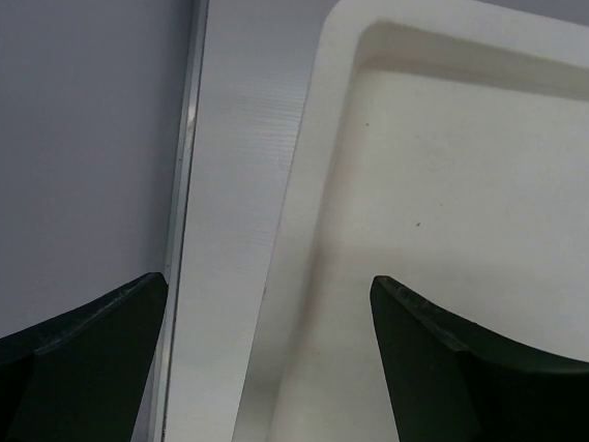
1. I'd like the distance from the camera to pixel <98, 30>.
About 33.4 centimeters.
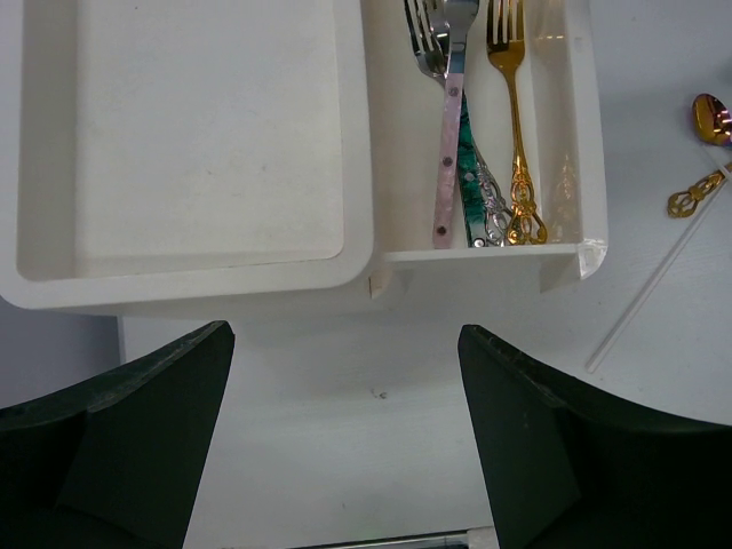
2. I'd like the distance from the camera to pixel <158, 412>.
About 9.8 centimeters.
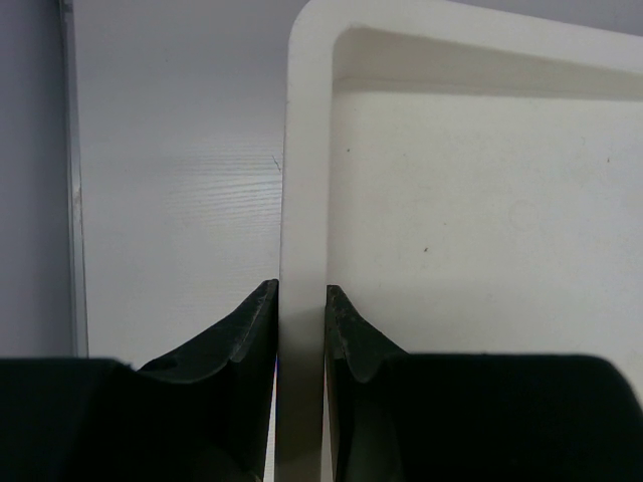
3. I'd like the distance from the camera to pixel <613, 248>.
About 16.2 centimeters.
